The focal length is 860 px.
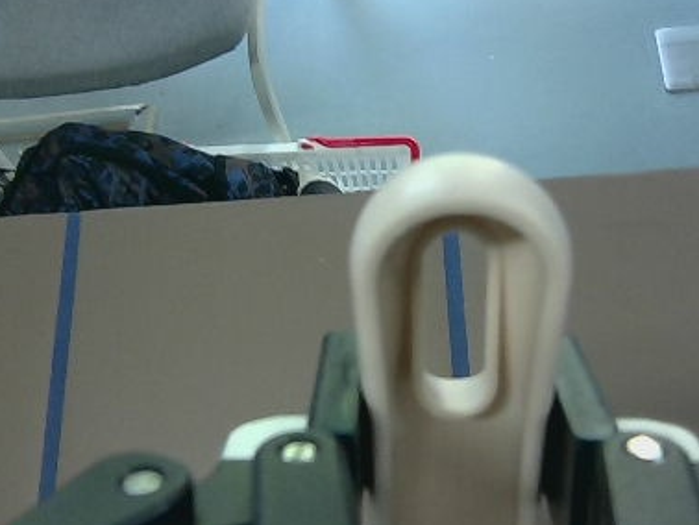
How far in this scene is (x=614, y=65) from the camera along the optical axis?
4.493ft

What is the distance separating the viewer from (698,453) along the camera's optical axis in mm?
111

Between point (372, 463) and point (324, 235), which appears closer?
point (372, 463)

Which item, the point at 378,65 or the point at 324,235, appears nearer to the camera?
the point at 324,235

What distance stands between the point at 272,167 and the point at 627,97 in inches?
23.72

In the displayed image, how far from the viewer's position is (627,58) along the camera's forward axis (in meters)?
1.369

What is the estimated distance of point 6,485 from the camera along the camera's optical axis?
0.493 meters

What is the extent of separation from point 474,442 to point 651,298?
0.363m

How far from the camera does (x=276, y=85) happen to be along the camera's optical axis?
146.6cm

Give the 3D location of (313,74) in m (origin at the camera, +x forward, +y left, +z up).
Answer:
(1.462, 0.063, 0.325)

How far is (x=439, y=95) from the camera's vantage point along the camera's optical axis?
1.407m

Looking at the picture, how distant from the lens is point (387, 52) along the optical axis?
1.451m

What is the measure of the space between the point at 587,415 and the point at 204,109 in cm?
143.2

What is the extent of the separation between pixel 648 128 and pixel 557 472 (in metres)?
1.294

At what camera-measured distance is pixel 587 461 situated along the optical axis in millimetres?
119

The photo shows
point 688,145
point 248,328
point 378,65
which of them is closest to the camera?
point 248,328

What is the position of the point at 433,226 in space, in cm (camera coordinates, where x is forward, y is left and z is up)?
(12.0, -1.2, 0.5)

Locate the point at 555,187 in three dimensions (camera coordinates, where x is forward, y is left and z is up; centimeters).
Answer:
(50.4, -12.3, 4.5)

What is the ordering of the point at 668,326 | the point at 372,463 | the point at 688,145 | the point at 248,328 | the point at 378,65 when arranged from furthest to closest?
1. the point at 378,65
2. the point at 688,145
3. the point at 248,328
4. the point at 668,326
5. the point at 372,463

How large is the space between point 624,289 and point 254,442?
39.6cm

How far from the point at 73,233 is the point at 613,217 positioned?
324 millimetres

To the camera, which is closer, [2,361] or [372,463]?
[372,463]

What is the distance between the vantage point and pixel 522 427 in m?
0.138
